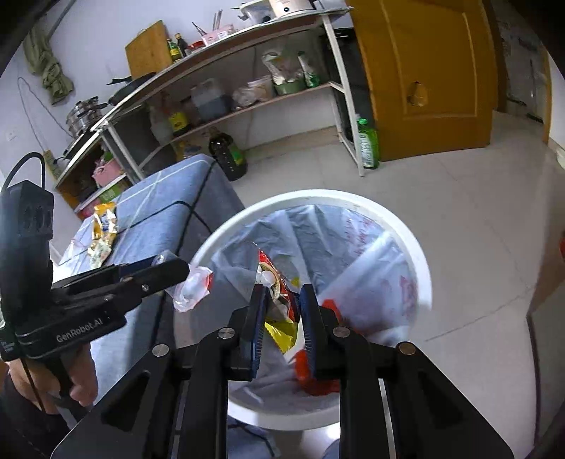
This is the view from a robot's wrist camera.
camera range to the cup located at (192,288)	0.17 meters
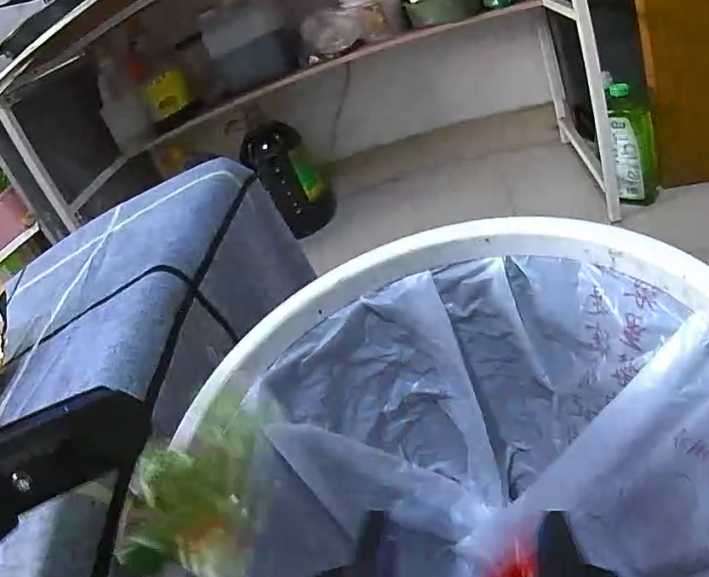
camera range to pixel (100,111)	1.11 meters
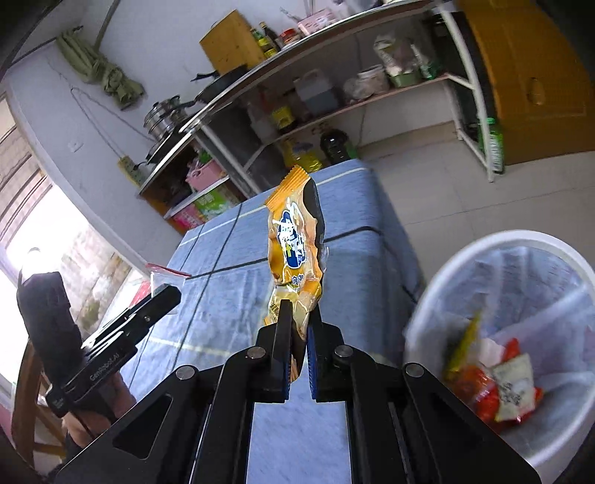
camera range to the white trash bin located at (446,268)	0.20 meters
